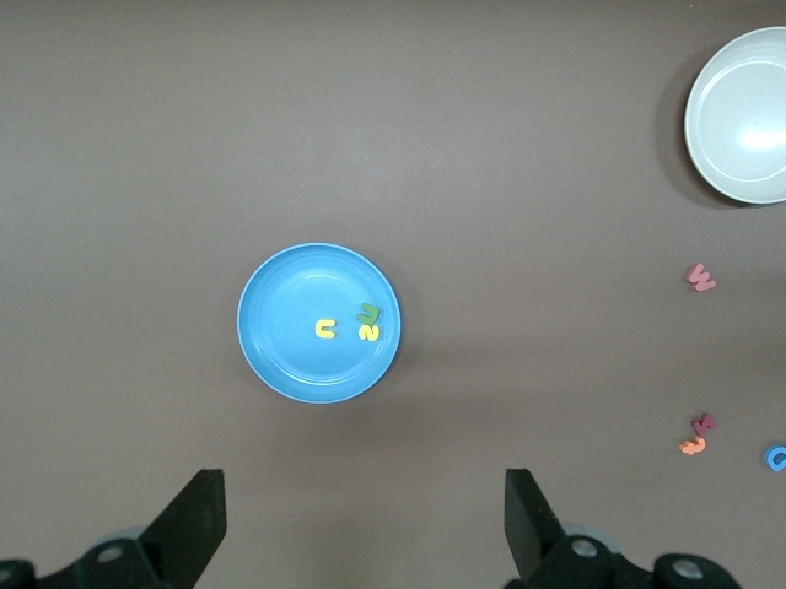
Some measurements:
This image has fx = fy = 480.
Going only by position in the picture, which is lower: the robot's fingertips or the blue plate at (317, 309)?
The robot's fingertips.
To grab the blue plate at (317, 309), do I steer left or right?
Left.
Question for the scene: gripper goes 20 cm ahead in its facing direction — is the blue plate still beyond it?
Yes.
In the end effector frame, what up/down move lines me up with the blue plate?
Up by 1.2 cm.
